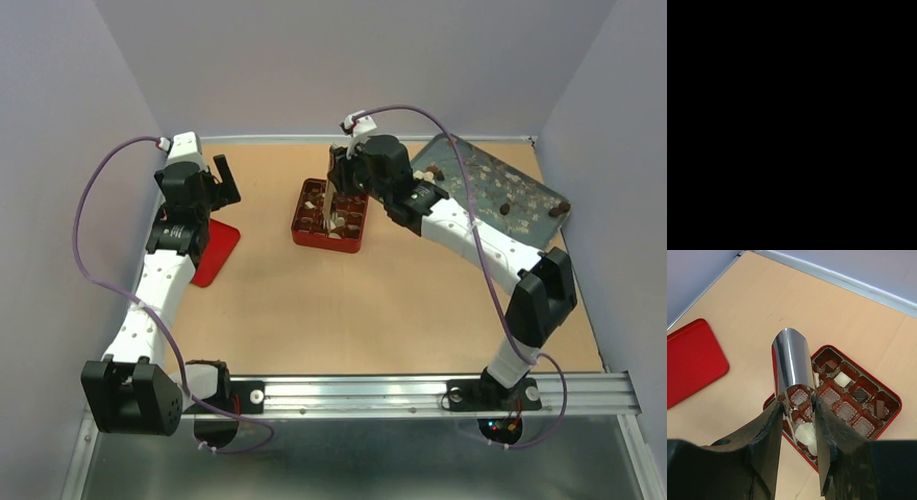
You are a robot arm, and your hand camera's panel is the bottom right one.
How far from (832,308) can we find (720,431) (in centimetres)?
37.4

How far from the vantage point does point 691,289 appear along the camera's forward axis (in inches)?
24.22

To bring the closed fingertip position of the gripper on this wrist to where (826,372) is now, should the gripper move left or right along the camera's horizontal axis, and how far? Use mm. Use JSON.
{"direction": "right", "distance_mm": 62}

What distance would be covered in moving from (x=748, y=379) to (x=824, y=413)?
36.8 cm

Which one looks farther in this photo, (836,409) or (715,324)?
(715,324)

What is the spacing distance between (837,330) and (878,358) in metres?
0.112

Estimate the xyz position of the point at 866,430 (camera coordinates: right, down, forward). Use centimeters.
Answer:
(13.7, 10.1, 36.6)

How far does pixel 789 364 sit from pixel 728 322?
445 mm

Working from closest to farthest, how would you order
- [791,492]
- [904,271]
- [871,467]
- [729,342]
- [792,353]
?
1. [871,467]
2. [792,353]
3. [791,492]
4. [904,271]
5. [729,342]

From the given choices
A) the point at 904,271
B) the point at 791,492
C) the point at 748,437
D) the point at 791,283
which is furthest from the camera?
the point at 791,283

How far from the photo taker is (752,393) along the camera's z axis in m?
0.446

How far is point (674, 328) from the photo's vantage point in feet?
1.834

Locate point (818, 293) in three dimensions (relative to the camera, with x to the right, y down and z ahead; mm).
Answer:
(68, -206, 517)

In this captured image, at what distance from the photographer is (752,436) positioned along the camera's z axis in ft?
0.270

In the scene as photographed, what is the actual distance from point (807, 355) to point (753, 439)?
8.3cm

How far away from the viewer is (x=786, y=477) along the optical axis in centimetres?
37.0

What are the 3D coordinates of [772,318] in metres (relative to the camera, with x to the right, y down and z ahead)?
(-0.046, -0.139, 0.511)

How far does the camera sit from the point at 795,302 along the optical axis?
518mm

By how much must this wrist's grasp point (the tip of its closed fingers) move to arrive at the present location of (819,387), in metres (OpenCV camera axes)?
(0.047, 0.004, 0.242)

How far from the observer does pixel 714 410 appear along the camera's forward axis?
0.447 m

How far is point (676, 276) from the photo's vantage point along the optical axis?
1.872 feet

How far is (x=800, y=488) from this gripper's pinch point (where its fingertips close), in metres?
0.276

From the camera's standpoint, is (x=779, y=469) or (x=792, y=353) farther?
(x=779, y=469)

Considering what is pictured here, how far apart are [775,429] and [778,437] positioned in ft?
0.033

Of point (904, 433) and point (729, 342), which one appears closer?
point (904, 433)

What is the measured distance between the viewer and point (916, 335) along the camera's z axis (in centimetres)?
42.8

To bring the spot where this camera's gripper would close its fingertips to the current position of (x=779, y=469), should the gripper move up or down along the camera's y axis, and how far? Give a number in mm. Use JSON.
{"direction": "down", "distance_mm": 153}
